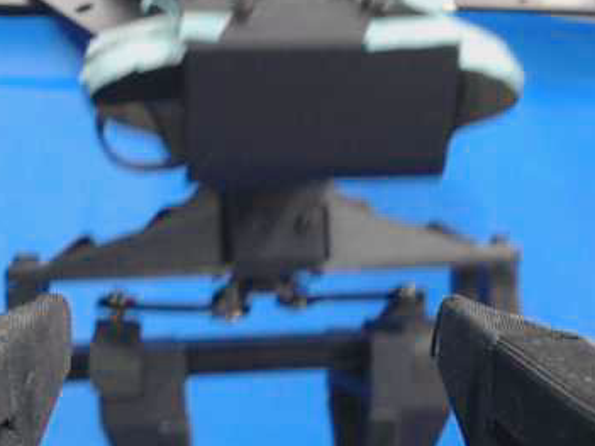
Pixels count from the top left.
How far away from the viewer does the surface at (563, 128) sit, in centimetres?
58.7 cm.
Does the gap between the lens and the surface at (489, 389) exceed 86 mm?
Yes.
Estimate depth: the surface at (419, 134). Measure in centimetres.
23.2 cm.
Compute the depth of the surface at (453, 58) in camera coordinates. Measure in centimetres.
22.9 cm.
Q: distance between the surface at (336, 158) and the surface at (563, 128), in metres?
0.380 m.
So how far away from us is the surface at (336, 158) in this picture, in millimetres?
232 mm.
